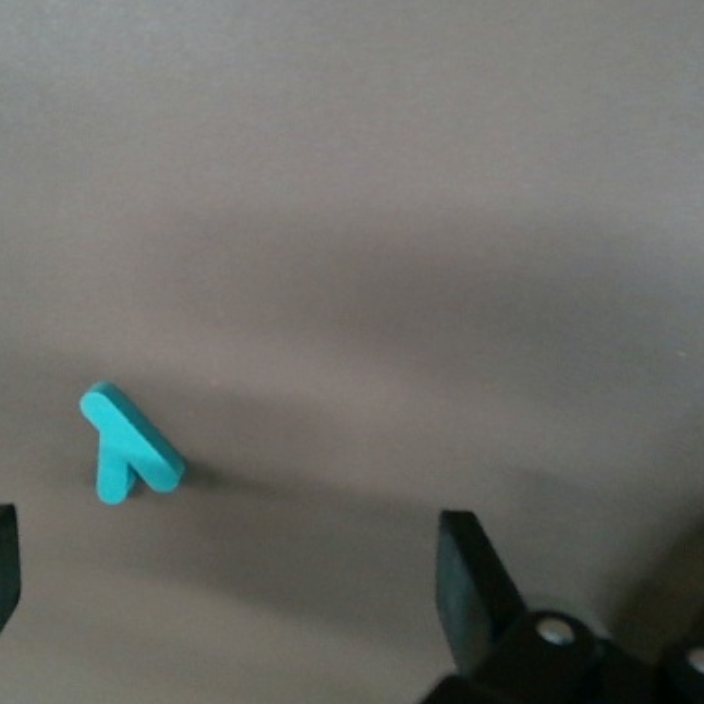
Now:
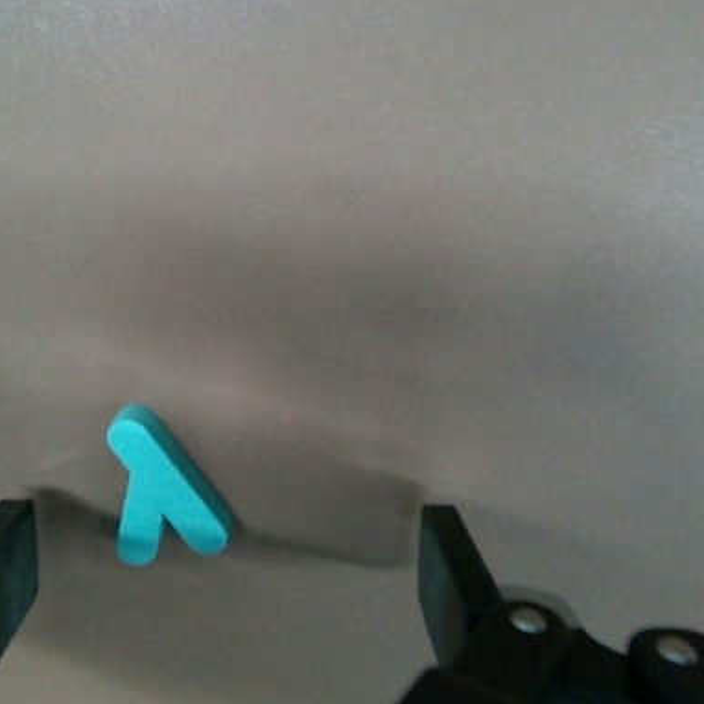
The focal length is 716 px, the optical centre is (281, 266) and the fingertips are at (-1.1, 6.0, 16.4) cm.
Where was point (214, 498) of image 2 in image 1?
[166, 448]
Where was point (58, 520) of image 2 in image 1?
[49, 467]
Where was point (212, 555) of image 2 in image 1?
[169, 491]
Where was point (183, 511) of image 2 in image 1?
[143, 459]
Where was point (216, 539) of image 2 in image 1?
[170, 479]
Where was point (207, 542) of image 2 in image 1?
[163, 482]
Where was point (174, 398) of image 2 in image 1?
[131, 375]
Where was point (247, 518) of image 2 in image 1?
[196, 462]
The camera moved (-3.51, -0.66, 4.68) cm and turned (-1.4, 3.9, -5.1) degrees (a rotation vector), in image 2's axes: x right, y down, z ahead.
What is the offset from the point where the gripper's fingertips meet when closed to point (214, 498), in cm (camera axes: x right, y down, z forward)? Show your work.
Match in image 1: (166, 448)
Lens distortion: small
Corrected for the turn = (166, 448) rotated by (1.4, -3.9, 5.1) degrees = (101, 419)
Disparity in x = 101 - 214 = -113 px
Pixels from centre = 101 - 281 = -180 px
Depth = (focal length × move right - pixels from centre × move ahead) / disparity = (716 × (-3.51) - (-180) × 4.68) / (-113) = (-2513.16 - (-842.4)) / (-113) = -1670.76 / (-113) = 14.8 cm
Right of the camera = (x - centre x) × depth / focal length = (214 - 281) × 14.8 / 716 = -1.4 cm
Down from the camera = (y - centre y) × depth / focal length = (498 - 266) × 14.8 / 716 = 4.8 cm
Offset = (right, down, depth) - fingertips = (-1.4, 4.8, 14.8) - (-1.1, 6.0, 16.4) = (-0.3, -1.2, -1.6) cm
Between the fingers? maybe
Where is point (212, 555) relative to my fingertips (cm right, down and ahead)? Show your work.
Match in image 1: (169, 491)
Lens distortion: small
Corrected for the turn = (169, 491) rotated by (1.4, -3.9, 5.1) degrees = (100, 462)
Disparity in x = 100 - 212 = -112 px
Pixels from centre = 100 - 281 = -181 px
Depth = (focal length × move right - pixels from centre × move ahead) / disparity = (716 × (-3.51) - (-181) × 4.68) / (-112) = (-2513.16 - (-847.08)) / (-112) = -1666.08 / (-112) = 14.9 cm
Right of the camera = (x - centre x) × depth / focal length = (212 - 281) × 14.9 / 716 = -1.4 cm
Down from the camera = (y - centre y) × depth / focal length = (555 - 266) × 14.9 / 716 = 6.0 cm
Offset = (right, down, depth) - fingertips = (-1.4, 6.0, 14.9) - (-1.1, 6.0, 16.4) = (-0.3, 0.0, -1.5) cm
Between the fingers? yes
